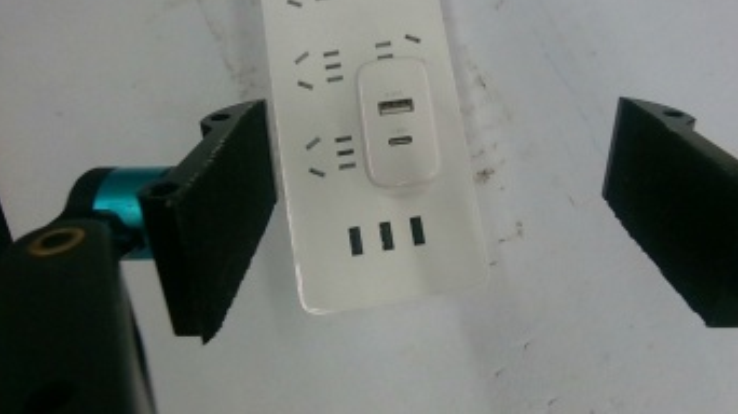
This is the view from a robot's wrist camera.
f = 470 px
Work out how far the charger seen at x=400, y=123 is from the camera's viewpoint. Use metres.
0.218 m.

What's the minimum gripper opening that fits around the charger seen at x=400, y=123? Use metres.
0.035 m.

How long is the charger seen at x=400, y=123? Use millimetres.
59 mm.

